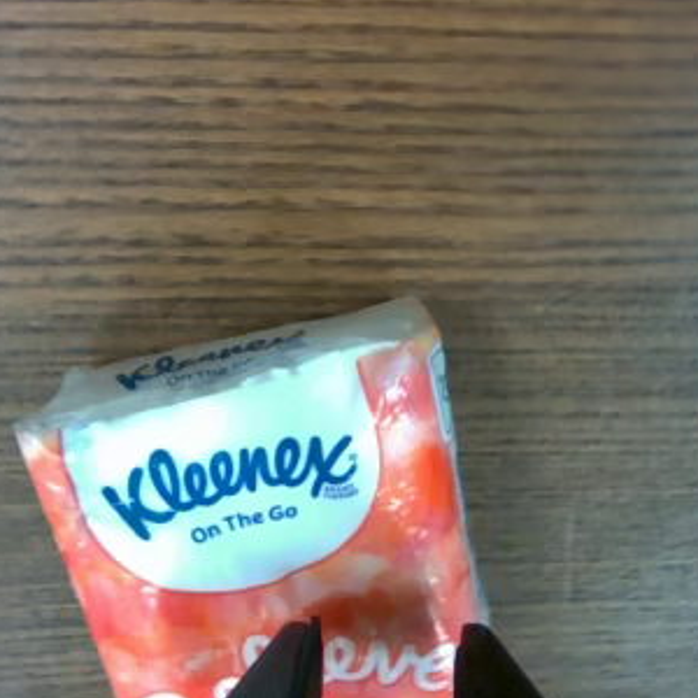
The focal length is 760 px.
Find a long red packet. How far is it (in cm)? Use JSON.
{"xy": [243, 457], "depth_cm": 9.1}
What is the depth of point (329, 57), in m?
0.105
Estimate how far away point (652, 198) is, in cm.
11.7
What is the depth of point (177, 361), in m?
0.100
